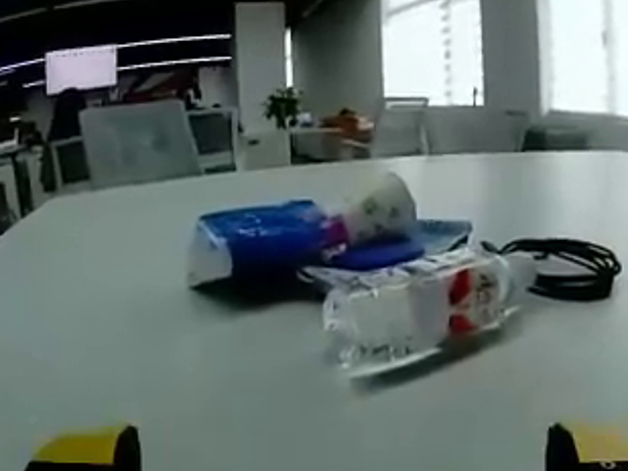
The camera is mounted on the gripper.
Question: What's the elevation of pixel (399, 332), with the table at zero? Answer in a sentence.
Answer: Its height is 2.5 cm.

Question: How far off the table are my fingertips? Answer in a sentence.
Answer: The tips are 7.7 cm up.

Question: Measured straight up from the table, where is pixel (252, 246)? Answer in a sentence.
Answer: Its height is 5.5 cm.

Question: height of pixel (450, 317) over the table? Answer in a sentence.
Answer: It's 3.0 cm up.

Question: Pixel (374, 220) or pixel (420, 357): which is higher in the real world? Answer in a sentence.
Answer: Pixel (374, 220) is higher.

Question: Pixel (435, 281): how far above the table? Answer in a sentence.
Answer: It's 5.3 cm up.

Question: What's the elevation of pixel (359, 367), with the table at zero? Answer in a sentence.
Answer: It's 0.0 cm up.

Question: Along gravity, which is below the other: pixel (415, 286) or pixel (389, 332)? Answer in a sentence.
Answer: Pixel (389, 332) is lower.

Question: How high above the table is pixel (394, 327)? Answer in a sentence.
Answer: It's 2.8 cm up.

